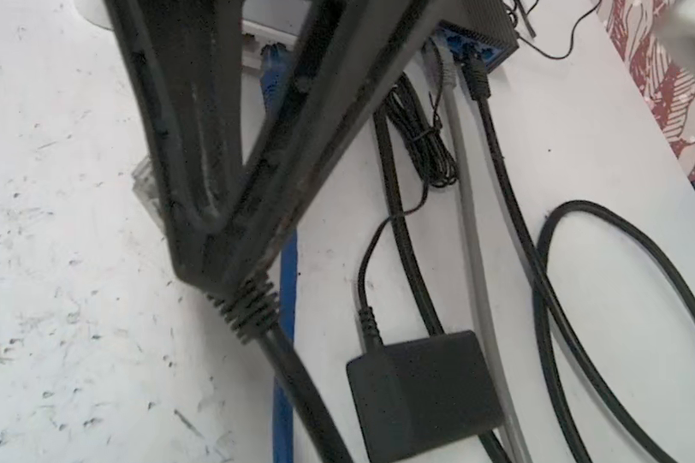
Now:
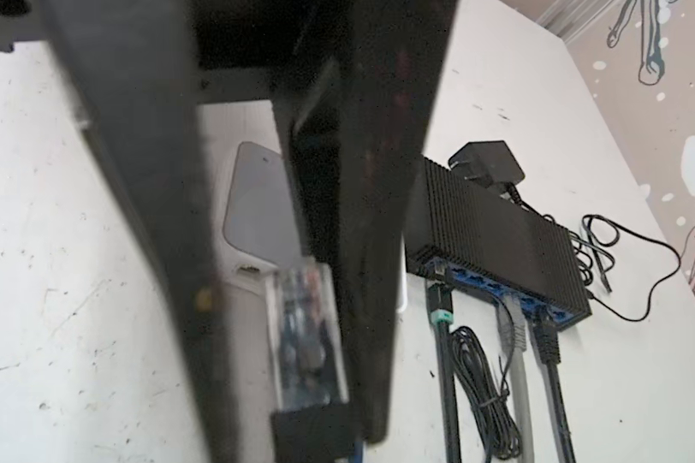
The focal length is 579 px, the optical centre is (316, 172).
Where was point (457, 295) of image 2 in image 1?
hidden
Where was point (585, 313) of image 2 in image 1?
[512, 48]
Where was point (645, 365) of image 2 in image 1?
[570, 101]
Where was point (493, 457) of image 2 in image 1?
[430, 185]
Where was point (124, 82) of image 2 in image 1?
moved
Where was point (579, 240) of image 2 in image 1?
out of view
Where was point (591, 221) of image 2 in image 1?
out of view
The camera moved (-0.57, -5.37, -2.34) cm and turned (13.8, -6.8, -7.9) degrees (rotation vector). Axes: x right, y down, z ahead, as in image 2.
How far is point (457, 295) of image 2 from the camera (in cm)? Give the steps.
In image 1: hidden, so can't triangulate
Depth by eye: about 36.2 cm
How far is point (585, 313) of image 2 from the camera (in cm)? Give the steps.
In image 1: (512, 48)
Lens distortion: small, but non-square pixels can throw off triangulation
Depth by eye: about 38.3 cm
